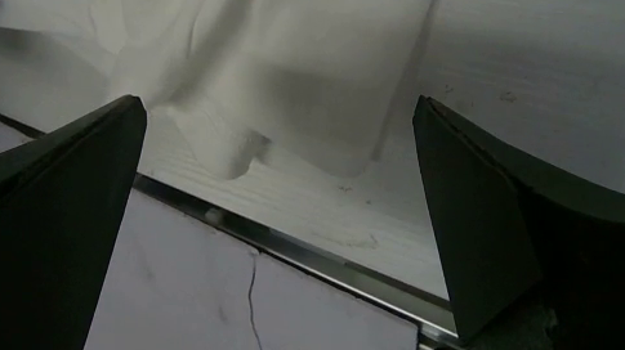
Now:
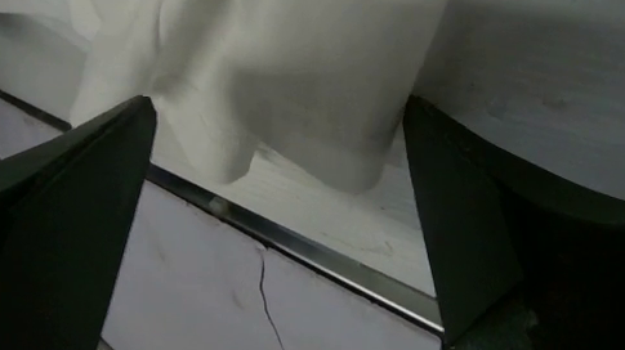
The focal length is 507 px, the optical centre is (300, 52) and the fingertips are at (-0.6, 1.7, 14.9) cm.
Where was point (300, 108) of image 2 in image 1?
[303, 110]
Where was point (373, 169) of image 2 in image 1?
[361, 161]
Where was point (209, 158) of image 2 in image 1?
[217, 155]
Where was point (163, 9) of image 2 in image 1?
[196, 25]
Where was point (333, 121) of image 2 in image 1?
[331, 120]
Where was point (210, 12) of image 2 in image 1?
[231, 29]
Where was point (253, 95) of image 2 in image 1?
[261, 101]
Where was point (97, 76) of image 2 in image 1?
[127, 85]
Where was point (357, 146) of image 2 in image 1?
[350, 140]
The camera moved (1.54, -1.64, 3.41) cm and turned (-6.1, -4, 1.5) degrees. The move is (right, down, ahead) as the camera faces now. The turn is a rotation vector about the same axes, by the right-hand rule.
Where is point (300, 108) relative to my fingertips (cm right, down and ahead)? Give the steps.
Match in image 1: (303, 110)
Lens distortion: small
Without the rotation = (303, 110) rotated by (6.1, 4, -1.5) degrees = (339, 55)
Shift in y = 55 − 108 = -53 px
Pixels from centre = 55 − 52 = 3 px
Depth = (focal length × move down − pixels from centre × move ahead) ÷ shift = (507 × (-1.64) − 3 × 3.41) ÷ (-53) = (-831.48 − 10.23) ÷ (-53) = -841.71 ÷ (-53) = 15.9 cm
Right of the camera = (x − centre x) × depth ÷ focal length = (300 − 300) × 15.9 ÷ 507 = 0.0 cm
Down from the camera = (y − centre y) × depth ÷ focal length = (108 − 52) × 15.9 ÷ 507 = 1.8 cm
From the fingertips = (right, down, depth) − fingertips = (0.0, 1.8, 15.9) − (-0.6, 1.7, 14.9) = (0.6, 0.1, 1.0) cm
Between the fingers? maybe
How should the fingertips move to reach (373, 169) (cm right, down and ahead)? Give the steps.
Match in image 1: (361, 161)
Lens distortion: small
Without the rotation = (361, 161) rotated by (6.1, 4, -1.5) degrees = (398, 104)
Shift in y = 104 − 169 = -65 px
Pixels from centre = 104 − 52 = 52 px
Depth = (focal length × move down − pixels from centre × move ahead) ÷ shift = (507 × (-1.64) − 52 × 3.41) ÷ (-65) = (-831.48 − 177.32) ÷ (-65) = -1008.8 ÷ (-65) = 15.5 cm
Right of the camera = (x − centre x) × depth ÷ focal length = (373 − 300) × 15.5 ÷ 507 = 2.2 cm
Down from the camera = (y − centre y) × depth ÷ focal length = (169 − 52) × 15.5 ÷ 507 = 3.6 cm
From the fingertips = (right, down, depth) − fingertips = (2.2, 3.6, 15.5) − (-0.6, 1.7, 14.9) = (2.8, 1.9, 0.6) cm
Between the fingers? maybe
